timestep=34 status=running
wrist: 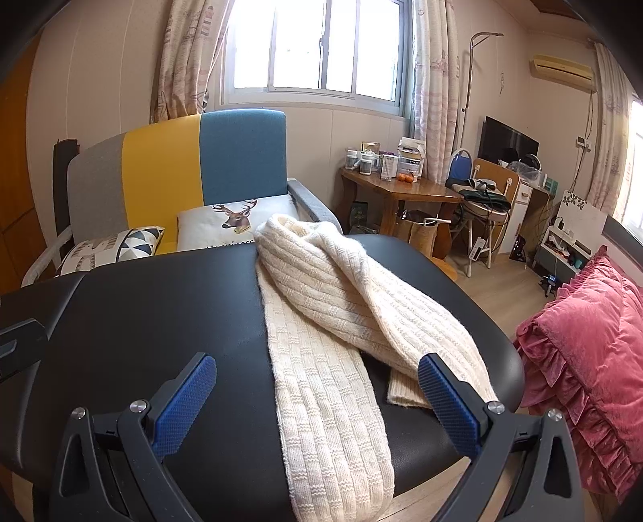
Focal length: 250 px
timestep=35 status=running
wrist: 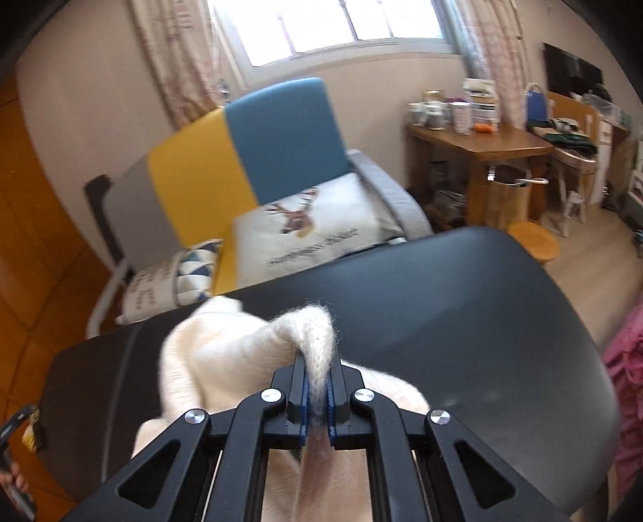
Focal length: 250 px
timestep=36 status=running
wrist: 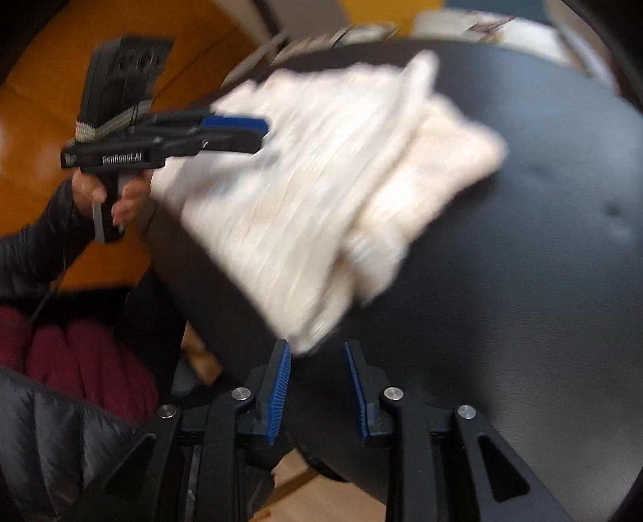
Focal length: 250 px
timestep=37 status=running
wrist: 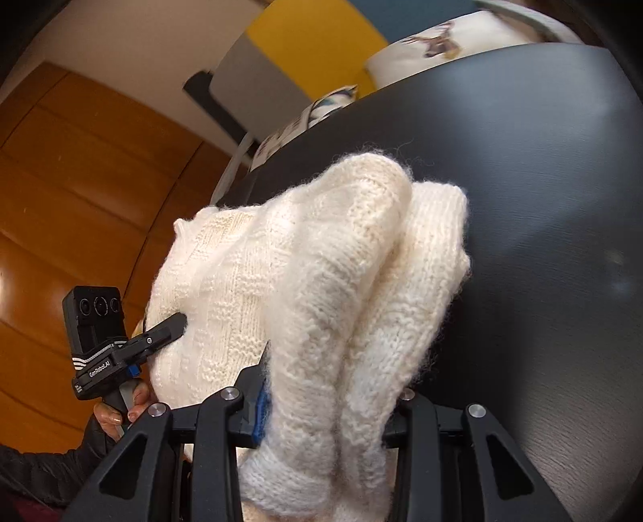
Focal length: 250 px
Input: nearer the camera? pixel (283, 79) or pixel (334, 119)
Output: pixel (334, 119)
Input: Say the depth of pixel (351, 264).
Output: around 8 centimeters
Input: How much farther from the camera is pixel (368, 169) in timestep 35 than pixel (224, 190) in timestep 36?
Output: 49 centimeters
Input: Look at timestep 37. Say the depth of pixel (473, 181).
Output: around 14 centimeters
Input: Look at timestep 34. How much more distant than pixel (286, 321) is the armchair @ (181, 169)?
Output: around 48 centimeters
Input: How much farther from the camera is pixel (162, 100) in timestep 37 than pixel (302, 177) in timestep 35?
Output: 21 centimeters
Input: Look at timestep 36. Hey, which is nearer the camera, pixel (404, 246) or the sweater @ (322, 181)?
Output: pixel (404, 246)
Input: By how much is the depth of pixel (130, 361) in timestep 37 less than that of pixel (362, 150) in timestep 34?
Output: 113 centimeters
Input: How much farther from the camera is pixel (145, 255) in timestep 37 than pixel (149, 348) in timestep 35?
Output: 64 centimeters
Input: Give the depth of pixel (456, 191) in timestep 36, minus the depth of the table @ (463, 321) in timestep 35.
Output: -16 centimeters
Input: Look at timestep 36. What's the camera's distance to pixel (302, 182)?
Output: around 19 centimeters
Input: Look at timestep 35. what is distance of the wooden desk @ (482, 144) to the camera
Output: around 63 centimeters
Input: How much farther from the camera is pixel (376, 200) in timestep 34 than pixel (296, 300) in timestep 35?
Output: 99 centimeters
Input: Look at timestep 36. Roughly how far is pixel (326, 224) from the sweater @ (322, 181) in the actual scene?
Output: around 4 centimeters
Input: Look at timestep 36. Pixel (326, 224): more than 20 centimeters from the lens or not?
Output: no
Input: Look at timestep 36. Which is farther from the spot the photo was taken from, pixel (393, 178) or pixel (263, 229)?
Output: pixel (263, 229)
